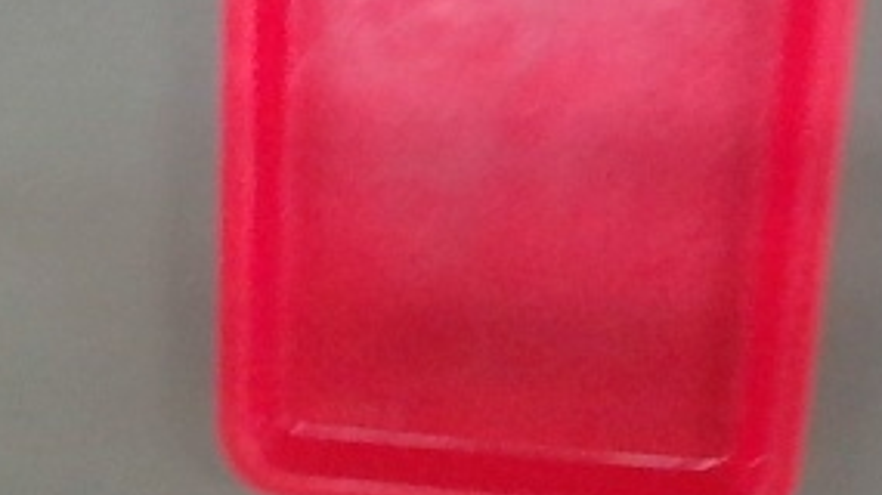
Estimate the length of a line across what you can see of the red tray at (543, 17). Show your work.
Real size ~ 26.5 cm
Edges: (224, 136), (836, 163)
Apparent size = sqrt((836 - 224)**2 + (163 - 136)**2) = 613 px
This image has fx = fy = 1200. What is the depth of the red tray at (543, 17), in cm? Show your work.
Distance = focal length * real size / apparent size = 1200 * 26.5 / 613 = 51.9 cm
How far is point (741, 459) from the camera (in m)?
0.553
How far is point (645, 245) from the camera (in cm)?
54.8
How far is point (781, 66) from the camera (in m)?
0.524
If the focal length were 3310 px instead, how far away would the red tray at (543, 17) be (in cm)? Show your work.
Distance = focal length * real size / apparent size = 3310 * 26.5 / 613 = 143.1 cm
